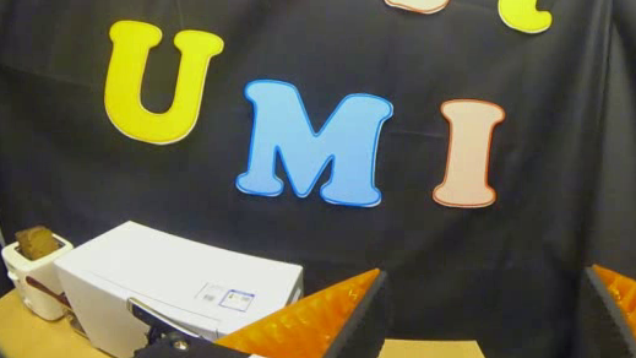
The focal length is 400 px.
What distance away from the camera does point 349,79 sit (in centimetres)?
82.0

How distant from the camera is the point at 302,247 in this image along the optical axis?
2.815 ft

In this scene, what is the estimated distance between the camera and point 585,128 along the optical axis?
767 mm

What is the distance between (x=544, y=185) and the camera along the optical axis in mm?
808

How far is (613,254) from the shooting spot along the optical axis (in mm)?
645

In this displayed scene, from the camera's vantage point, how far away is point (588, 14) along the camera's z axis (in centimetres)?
76.5

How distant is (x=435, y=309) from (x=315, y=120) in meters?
0.550

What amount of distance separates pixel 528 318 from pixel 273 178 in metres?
0.714

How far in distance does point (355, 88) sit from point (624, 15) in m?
0.735

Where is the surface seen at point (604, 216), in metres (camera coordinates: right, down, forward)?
(0.600, 0.119, 0.681)

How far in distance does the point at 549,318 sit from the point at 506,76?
716 millimetres

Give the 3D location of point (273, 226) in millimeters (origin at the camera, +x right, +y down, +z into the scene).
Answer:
(-102, 116, 860)

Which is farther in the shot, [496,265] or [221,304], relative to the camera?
[496,265]

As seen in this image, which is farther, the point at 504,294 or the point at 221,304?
the point at 504,294

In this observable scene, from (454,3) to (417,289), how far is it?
0.770m

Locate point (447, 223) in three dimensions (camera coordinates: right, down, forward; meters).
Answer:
(0.280, 0.116, 0.831)

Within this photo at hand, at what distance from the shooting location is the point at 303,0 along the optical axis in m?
0.812

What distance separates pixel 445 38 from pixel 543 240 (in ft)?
1.974

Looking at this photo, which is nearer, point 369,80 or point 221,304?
point 221,304

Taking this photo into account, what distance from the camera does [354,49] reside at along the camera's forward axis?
81.5 centimetres

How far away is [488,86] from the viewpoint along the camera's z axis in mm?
804
